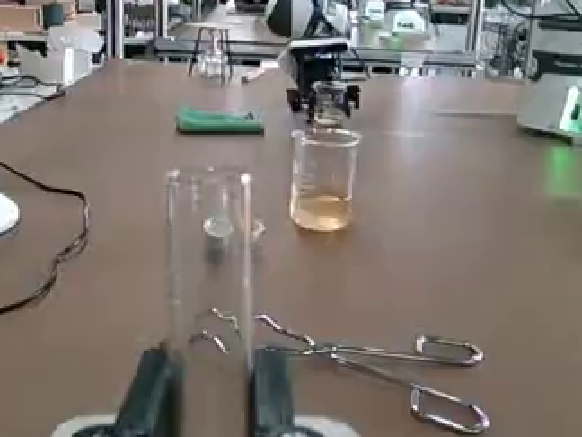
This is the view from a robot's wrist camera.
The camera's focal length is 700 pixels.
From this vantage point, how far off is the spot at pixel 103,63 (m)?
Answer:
The spot at pixel 103,63 sits about 1.843m away.
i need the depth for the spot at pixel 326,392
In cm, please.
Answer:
The camera is 47.7cm from the spot at pixel 326,392.
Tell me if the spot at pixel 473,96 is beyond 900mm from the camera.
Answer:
yes
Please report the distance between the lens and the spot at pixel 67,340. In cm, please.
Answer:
Looks like 51.5cm.
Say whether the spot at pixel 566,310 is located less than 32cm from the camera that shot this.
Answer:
no
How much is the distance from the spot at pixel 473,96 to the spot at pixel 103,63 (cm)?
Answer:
Somewhere around 96.7cm.
